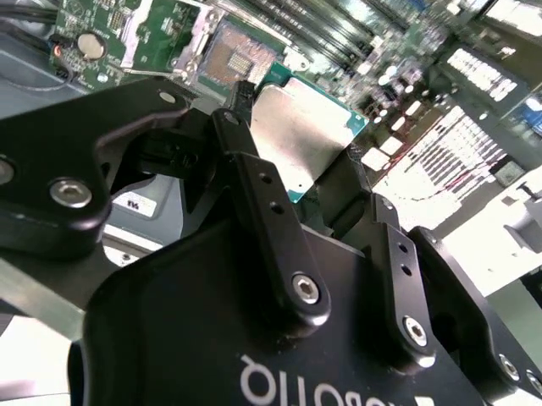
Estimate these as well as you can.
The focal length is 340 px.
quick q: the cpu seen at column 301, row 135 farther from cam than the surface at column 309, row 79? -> No
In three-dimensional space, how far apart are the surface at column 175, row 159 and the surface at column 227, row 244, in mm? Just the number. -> 44
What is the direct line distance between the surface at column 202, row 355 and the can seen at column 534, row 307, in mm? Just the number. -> Not in this picture
